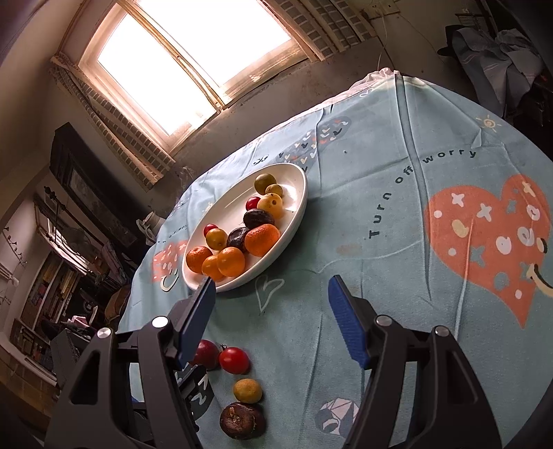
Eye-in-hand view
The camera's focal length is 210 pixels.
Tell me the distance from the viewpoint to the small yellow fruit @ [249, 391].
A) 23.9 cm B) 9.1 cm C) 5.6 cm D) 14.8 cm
D
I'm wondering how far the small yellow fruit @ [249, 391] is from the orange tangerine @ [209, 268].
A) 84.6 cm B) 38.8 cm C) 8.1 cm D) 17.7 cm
D
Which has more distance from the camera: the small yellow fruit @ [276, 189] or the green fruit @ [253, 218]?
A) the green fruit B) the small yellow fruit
B
